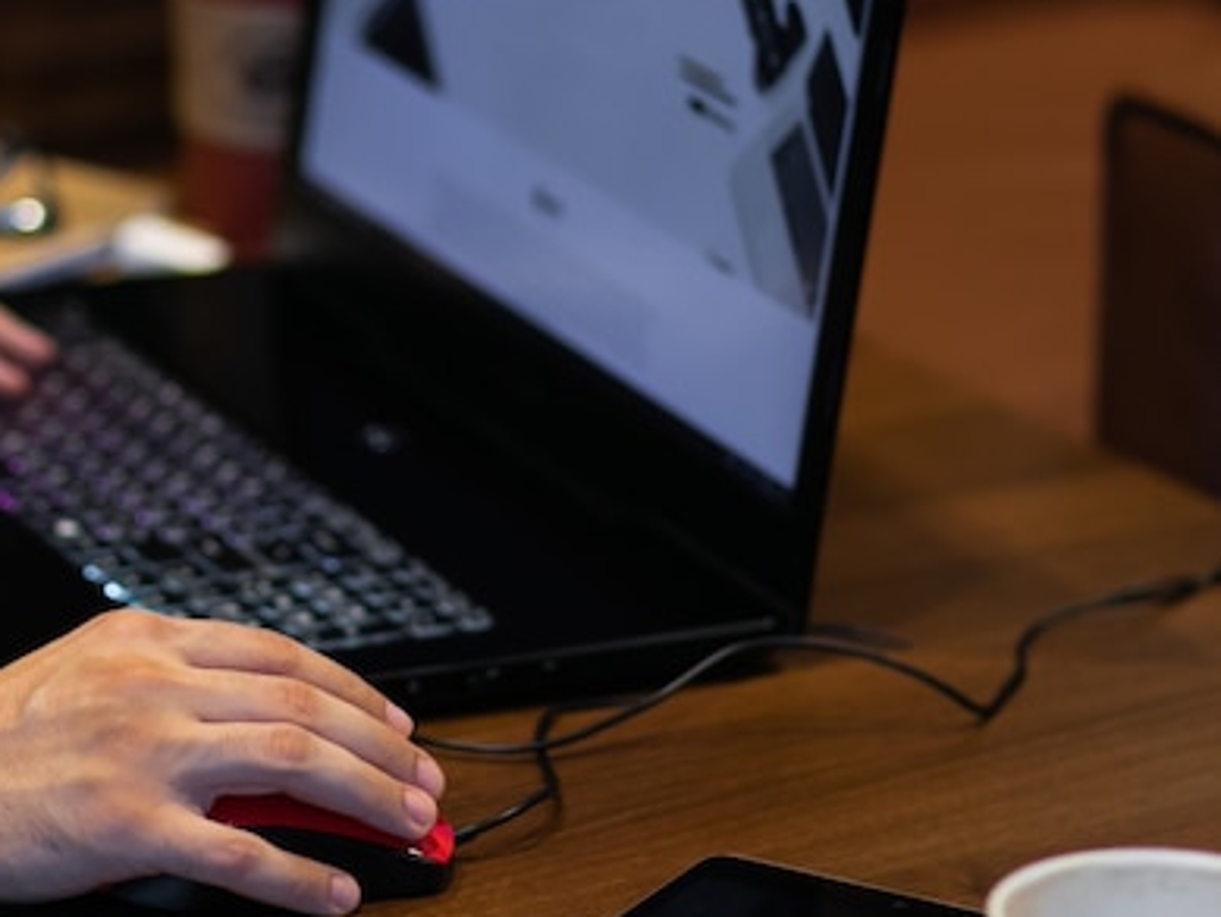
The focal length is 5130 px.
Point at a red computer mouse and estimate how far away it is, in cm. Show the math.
Location: (315, 843)
Endpoints: (114, 890), (456, 846)
Size in pixels = √((456 - 114)² + (890 - 846)²) = 345 px
True size ≈ 11.3 cm
Distance from the camera = focal length · true size / size in pixels = 5130 · 11.3 / 345 = 168.0 cm
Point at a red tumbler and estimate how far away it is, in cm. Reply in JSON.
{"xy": [236, 17], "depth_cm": 224.9}
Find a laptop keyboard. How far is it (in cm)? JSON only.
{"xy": [183, 507], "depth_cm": 190.2}
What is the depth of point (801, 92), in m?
1.783
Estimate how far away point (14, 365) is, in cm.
205.3
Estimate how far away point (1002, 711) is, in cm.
180.6
